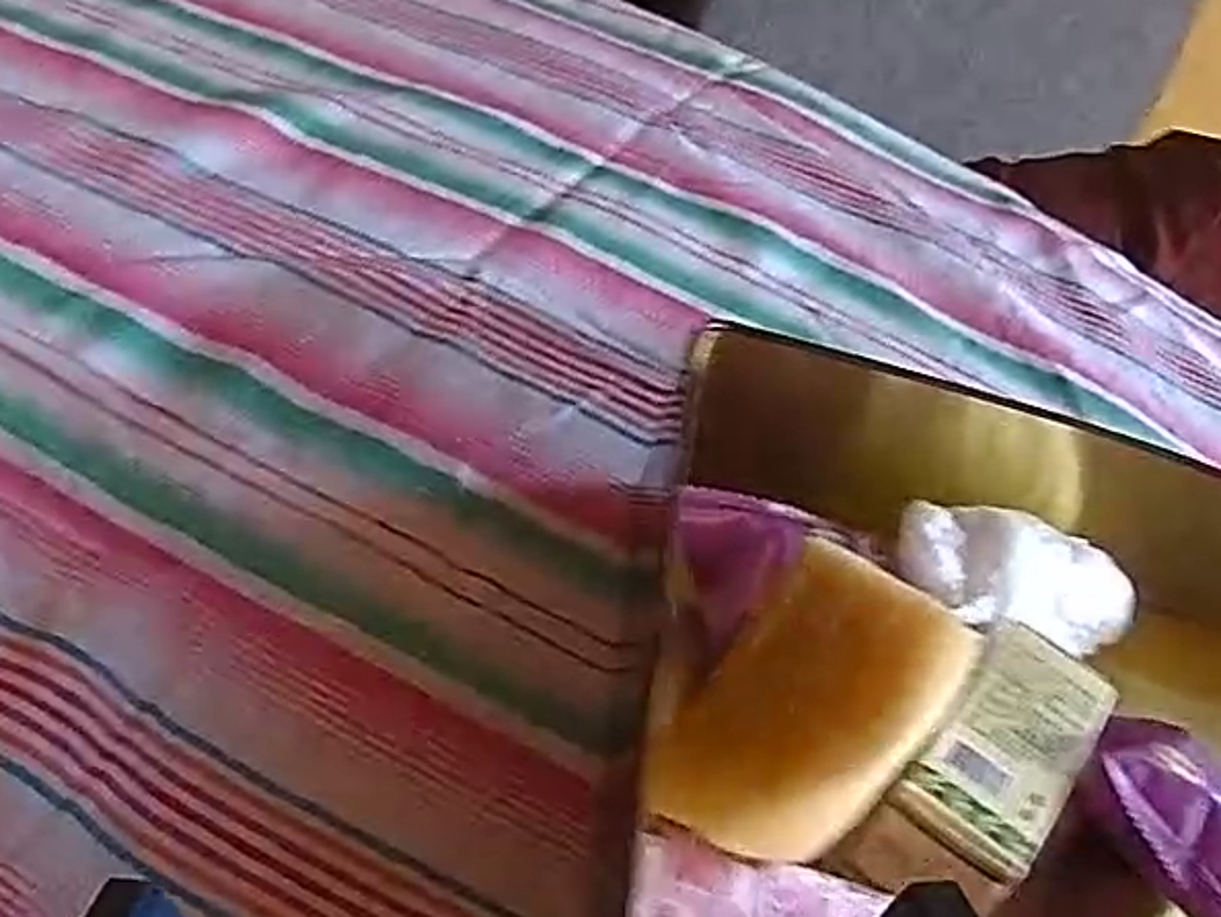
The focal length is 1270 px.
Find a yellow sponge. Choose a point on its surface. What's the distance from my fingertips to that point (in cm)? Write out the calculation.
Where the fingertips would meet: at (528, 888), depth ~ 13.1 cm
Yellow sponge: at (827, 695), depth ~ 20.4 cm
Ahead = object depth - fingertip depth = 20.4 - 13.1 = 7.3 cm
Right of the fingertips ~ 4.9 cm
Down from the fingertips ~ -1.2 cm
Distance = sqrt(ahead**2 + right**2 + down**2) = sqrt(7.3**2 + 4.9**2 + (-1.2)**2) = 8.9 cm
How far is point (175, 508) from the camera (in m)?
0.289
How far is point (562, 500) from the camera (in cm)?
31.9
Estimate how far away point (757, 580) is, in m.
0.274
